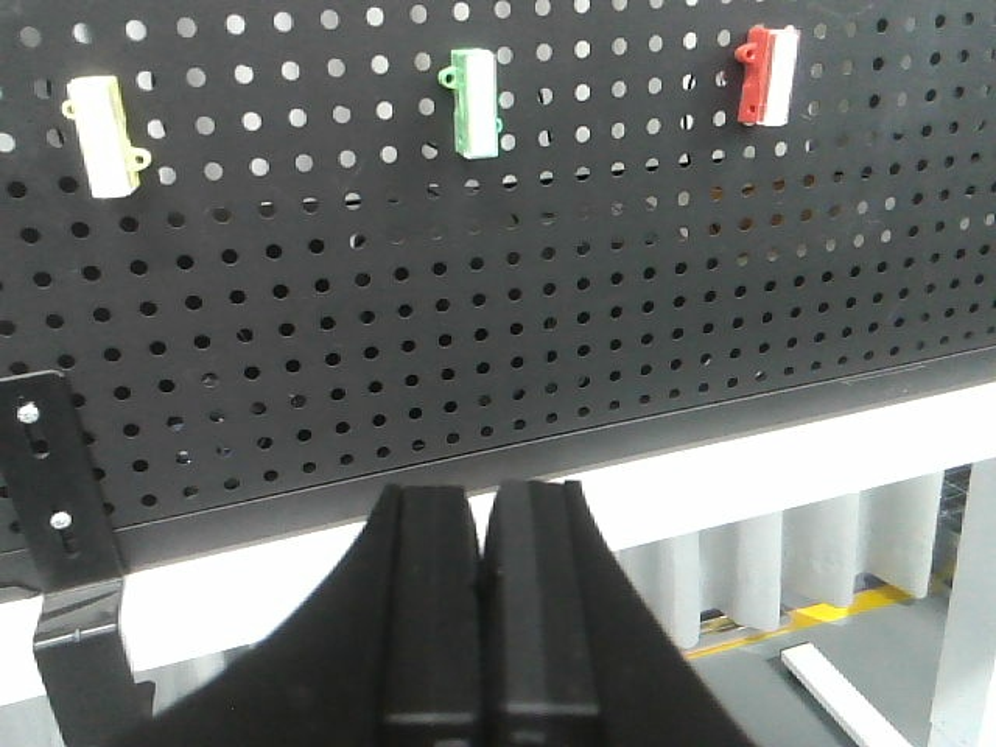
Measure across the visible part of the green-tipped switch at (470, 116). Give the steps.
Physical size ≈ 3.8 cm
Edges: (466, 48), (474, 158)
Size in the image = √((474 - 466)² + (158 - 48)²) = 110 px
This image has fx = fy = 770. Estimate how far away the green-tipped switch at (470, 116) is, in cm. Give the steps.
Depth = focal length · physical size / size in the image = 770 · 3.8 / 110 = 26.6 cm
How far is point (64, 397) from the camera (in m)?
0.289
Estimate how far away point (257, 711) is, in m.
0.063
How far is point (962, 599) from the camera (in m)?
0.644
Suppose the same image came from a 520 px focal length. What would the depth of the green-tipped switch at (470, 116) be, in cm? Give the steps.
Depth = focal length · physical size / size in the image = 520 · 3.8 / 110 = 18.0 cm
